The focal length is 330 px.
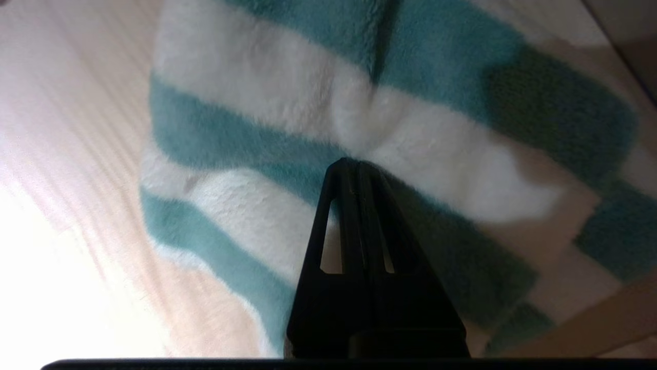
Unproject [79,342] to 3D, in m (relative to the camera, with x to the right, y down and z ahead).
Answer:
(-0.178, 0.110, 0.234)

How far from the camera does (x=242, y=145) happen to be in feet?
0.39

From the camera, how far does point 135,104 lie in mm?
211

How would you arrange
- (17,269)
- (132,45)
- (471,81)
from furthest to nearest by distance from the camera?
(17,269), (132,45), (471,81)

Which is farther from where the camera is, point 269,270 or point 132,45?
point 132,45

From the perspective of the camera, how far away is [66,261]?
0.763 feet

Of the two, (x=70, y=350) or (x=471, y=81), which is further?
(x=70, y=350)

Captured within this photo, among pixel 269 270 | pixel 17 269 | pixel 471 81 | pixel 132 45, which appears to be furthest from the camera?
pixel 17 269

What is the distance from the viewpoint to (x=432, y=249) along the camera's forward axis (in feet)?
0.40

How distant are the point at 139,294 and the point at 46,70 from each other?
16.8 centimetres

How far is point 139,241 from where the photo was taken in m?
0.22

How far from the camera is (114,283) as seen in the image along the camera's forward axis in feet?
0.73

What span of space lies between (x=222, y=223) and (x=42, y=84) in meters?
0.20

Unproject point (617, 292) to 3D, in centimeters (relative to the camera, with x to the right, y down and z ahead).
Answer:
(13.2, 4.8, 14.9)

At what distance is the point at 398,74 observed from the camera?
108 millimetres

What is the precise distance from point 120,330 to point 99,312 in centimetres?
2.1

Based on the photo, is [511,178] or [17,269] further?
[17,269]

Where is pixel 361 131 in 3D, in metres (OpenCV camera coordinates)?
(0.011, -0.019, 0.115)

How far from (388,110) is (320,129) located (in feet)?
0.08

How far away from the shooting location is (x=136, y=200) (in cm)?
21.3

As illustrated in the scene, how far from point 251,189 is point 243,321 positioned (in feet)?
0.37

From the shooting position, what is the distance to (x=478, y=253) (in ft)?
0.39

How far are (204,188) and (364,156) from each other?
0.211 ft
